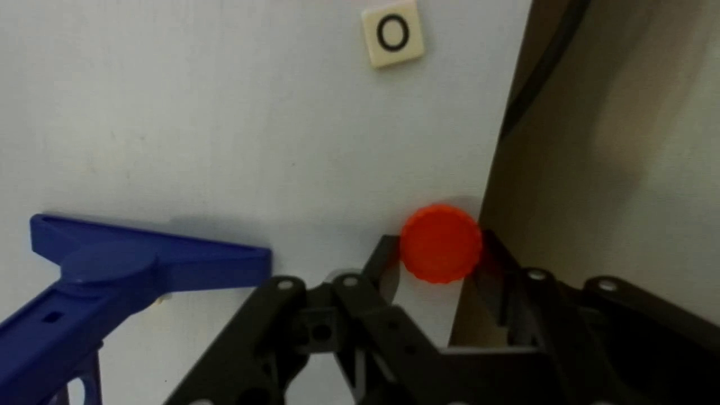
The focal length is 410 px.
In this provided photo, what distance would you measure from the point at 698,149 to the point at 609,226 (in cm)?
5.0

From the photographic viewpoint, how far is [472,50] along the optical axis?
0.470 ft

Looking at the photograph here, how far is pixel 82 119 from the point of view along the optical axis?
0.521 feet

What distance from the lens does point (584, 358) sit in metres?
0.083

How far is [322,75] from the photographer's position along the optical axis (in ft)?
0.487

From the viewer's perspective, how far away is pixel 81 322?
12.2 cm

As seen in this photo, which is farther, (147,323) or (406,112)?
(147,323)

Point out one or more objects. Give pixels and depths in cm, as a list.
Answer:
- letter tile (394, 34): 14.0 cm
- table (281, 140): 15.7 cm

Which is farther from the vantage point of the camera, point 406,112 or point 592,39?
point 592,39

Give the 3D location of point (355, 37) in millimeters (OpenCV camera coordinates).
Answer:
(-3, -59, 144)

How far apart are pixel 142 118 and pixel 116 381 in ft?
0.430

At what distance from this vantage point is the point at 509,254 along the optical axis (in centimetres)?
14.4

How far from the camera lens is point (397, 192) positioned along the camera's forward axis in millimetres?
161

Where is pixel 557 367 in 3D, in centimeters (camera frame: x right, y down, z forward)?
(3.9, 3.2, 8.2)

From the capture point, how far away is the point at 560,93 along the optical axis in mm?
239

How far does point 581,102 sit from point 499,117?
0.103m

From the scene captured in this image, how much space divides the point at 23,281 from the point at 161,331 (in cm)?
6.4

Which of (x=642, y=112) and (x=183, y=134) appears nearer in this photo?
(x=183, y=134)
